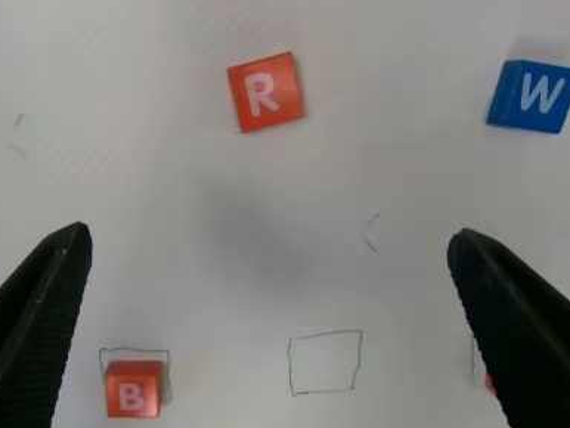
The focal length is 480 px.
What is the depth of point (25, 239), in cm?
24.8
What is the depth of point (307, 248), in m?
0.256
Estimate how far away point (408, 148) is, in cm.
23.9
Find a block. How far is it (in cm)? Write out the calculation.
Position in the image: (535, 92)
Edge pixels: (529, 129), (539, 63)
Span in pixels = √((539 - 529)² + (129 - 63)²) = 67 px
Actual span ≈ 2.9 cm
Depth = focal length × actual span / span in pixels = 480 × 2.9 / 67 = 20.8 cm
